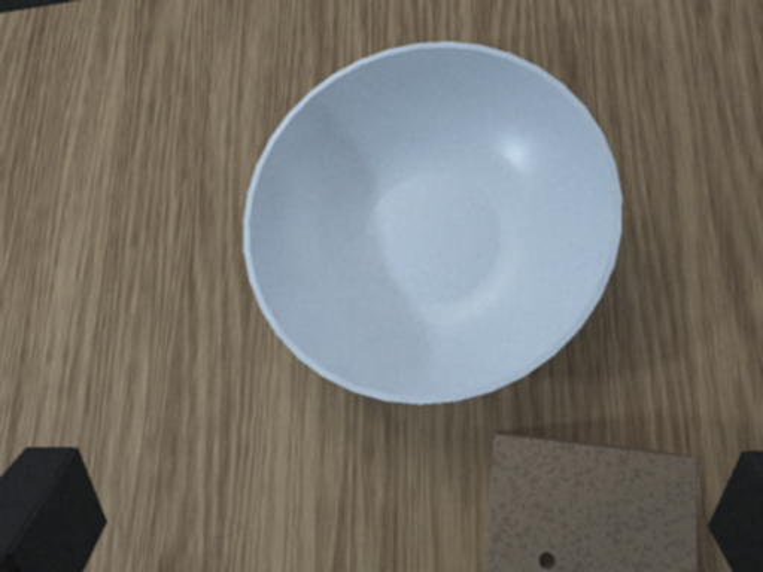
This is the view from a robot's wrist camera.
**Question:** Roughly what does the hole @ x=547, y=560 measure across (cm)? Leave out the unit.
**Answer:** 0.6

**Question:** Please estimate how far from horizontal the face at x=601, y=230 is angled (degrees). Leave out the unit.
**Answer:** 64

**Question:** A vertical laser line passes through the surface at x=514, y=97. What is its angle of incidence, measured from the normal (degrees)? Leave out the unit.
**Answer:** 57

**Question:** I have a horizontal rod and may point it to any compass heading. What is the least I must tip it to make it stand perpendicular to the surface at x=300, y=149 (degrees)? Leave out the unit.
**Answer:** 32

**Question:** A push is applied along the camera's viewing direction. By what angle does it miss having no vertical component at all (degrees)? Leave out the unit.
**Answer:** 72

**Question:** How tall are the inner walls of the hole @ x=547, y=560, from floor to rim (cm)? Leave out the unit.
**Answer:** 0.5

